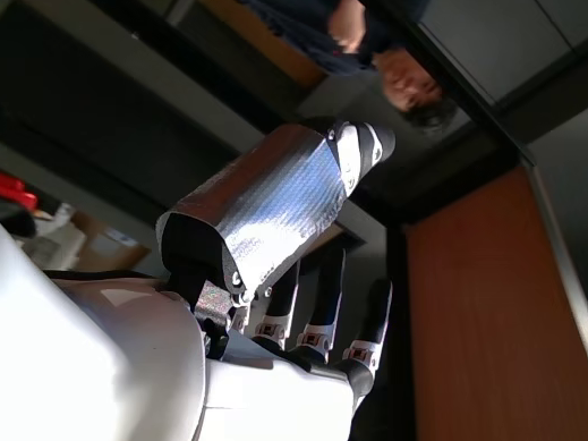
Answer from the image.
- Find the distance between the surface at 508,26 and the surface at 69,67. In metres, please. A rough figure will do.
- 2.1 meters
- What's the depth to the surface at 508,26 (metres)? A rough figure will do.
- 1.8 meters
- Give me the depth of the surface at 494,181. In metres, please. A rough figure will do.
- 0.8 meters
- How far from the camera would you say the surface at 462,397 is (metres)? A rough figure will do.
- 0.6 meters
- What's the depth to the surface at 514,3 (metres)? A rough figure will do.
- 1.7 meters
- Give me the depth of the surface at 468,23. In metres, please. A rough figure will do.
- 1.8 meters
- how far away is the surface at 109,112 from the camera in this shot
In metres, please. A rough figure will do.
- 2.4 meters
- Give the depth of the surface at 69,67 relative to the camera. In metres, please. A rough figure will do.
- 2.3 meters
